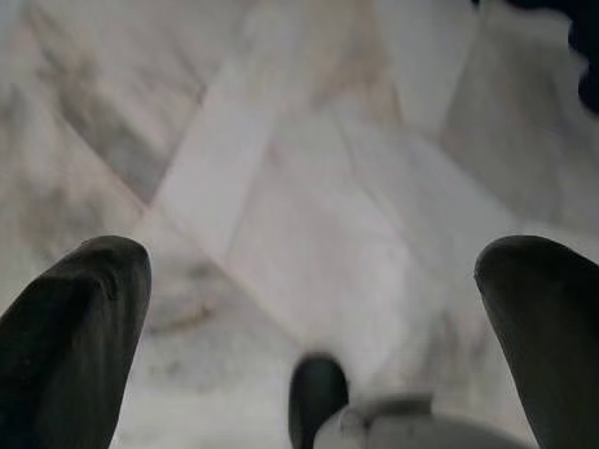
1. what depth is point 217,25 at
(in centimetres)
74.1 centimetres
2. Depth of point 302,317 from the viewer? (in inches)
25.1 inches
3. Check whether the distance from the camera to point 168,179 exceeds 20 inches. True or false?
true
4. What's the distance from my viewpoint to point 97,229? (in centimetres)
66.2 centimetres
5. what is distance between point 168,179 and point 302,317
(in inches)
9.7 inches
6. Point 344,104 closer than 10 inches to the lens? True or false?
false
